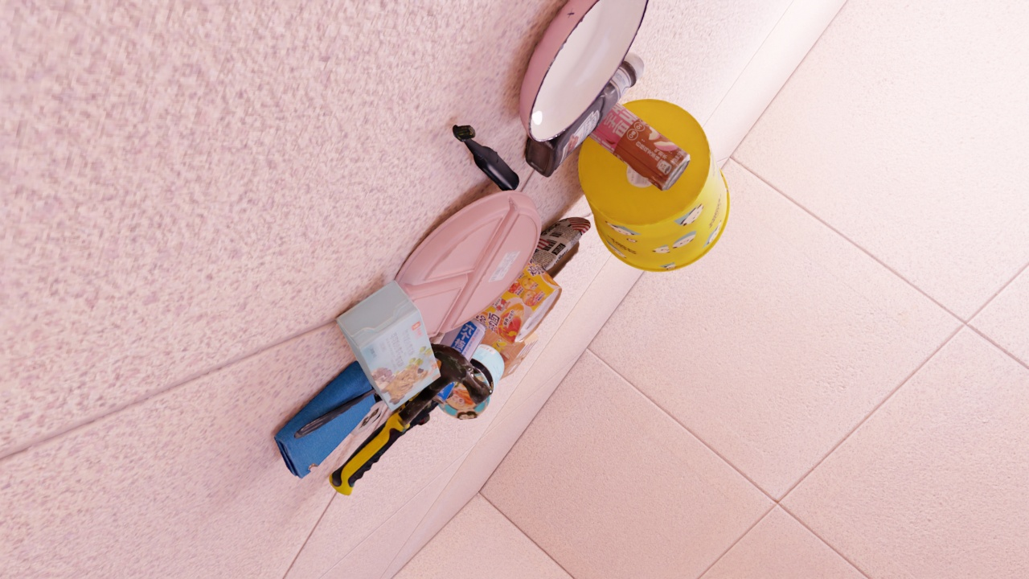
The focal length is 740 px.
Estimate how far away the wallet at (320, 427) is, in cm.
88.8
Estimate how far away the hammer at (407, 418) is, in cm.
107.8
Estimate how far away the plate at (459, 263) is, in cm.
89.7
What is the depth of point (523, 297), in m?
1.01
